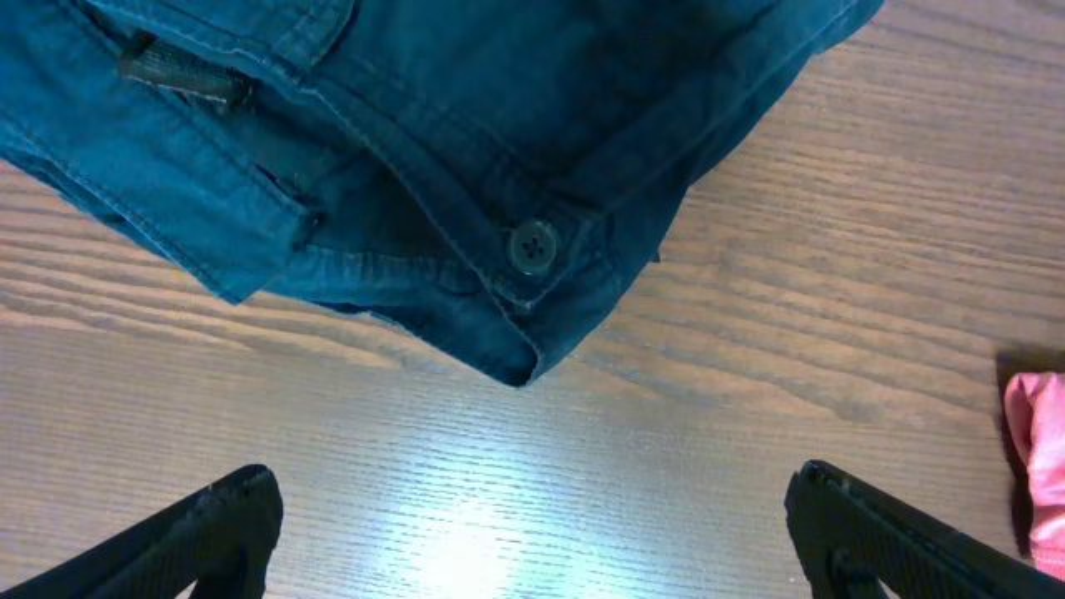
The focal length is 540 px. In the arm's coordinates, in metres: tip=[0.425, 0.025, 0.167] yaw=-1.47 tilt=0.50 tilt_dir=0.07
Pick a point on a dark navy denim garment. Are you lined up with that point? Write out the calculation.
Dark navy denim garment: at (468, 142)
Spot straight below the gripper: (529, 384)
Gap right in the picture: about -0.019 m
Gap up in the picture: about 0.083 m
Picture right, in the arm's axes = (cos(yaw), sin(yaw)) = (cos(-1.47), sin(-1.47)) = (0.101, -0.995)
Picture up, in the arm's axes = (-sin(yaw), cos(yaw)) = (0.995, 0.101)
Move = gap right * picture right + gap up * picture up = -0.019 * (0.101, -0.995) + 0.083 * (0.995, 0.101) = (0.081, 0.027) m
Goal = tip + move = (0.425, 0.025) + (0.081, 0.027) = (0.506, 0.052) m
Distance to move = sqrt(0.081^2 + 0.027^2) = 0.085 m
Lined up (within 0.02 m)? 0.085 >= 0.02, so no
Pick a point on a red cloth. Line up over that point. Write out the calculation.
Red cloth: at (1034, 401)
Spot straight below the gripper: (529, 384)
Gap right in the picture: about 0.251 m
Gap up in the picture: about -0.005 m
Picture right, in the arm's axes = (cos(yaw), sin(yaw)) = (cos(-1.47), sin(-1.47)) = (0.101, -0.995)
Picture up, in the arm's axes = (-sin(yaw), cos(yaw)) = (0.995, 0.101)
Move = gap right * picture right + gap up * picture up = 0.251 * (0.101, -0.995) + (-0.005) * (0.995, 0.101) = (0.020, -0.250) m
Goal = tip + move = (0.425, 0.025) + (0.020, -0.250) = (0.445, -0.225) m
Distance to move = sqrt(0.020^2 + (-0.250)^2) = 0.251 m
Lined up to begin with (within 0.02 m)? 0.251 >= 0.02, so no
